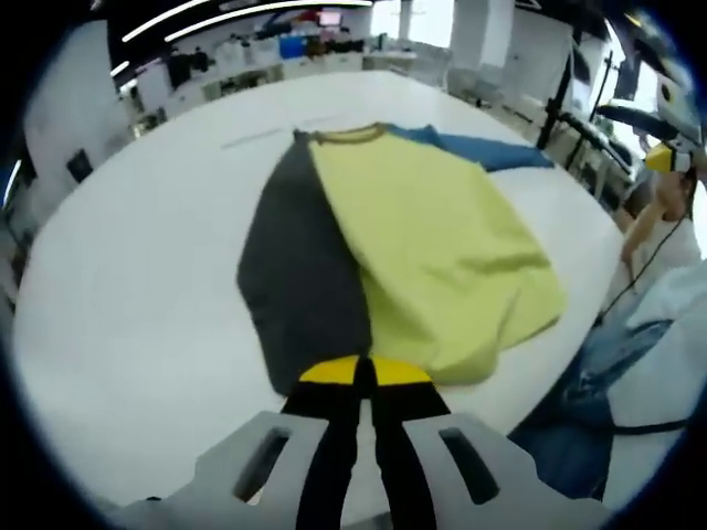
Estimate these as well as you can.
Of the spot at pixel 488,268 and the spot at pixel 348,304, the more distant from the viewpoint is the spot at pixel 488,268.
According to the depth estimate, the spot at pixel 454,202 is 0.28 m from the camera.
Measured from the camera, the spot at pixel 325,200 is 0.24 m away.
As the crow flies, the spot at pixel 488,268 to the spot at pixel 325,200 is 0.19 m.
